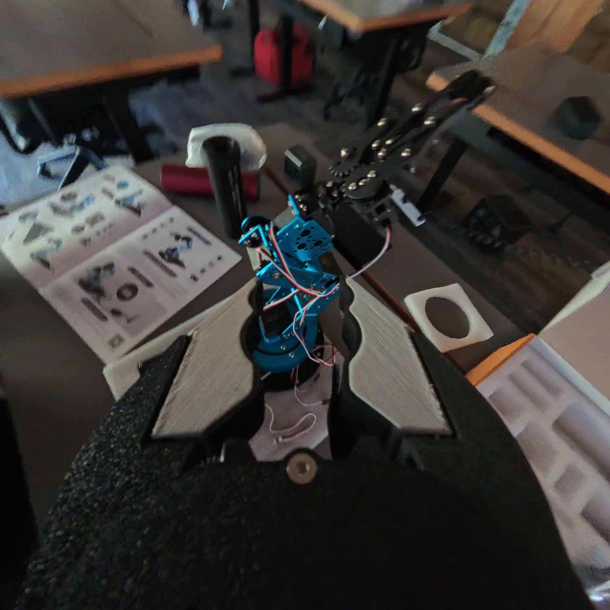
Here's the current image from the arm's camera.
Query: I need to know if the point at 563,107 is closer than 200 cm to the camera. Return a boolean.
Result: True
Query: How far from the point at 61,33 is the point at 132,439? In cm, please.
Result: 134.4
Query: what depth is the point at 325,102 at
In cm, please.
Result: 221.6
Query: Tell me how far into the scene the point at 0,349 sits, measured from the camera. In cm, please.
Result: 39.6
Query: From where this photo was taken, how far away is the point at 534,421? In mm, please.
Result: 343
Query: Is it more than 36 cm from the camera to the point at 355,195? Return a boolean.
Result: False
